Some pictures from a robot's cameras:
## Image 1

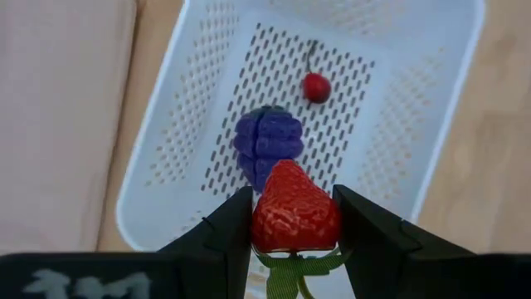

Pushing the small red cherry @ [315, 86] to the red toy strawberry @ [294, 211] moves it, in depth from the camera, closer
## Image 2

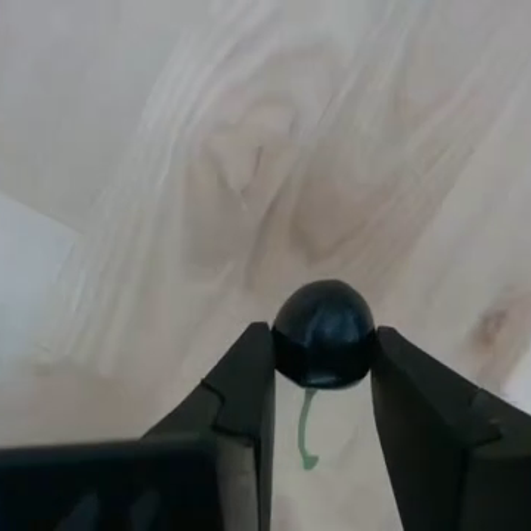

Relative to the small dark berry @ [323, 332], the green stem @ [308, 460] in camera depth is farther.
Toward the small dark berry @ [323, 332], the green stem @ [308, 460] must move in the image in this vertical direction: up.
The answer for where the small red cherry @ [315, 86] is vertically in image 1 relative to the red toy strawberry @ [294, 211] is up.
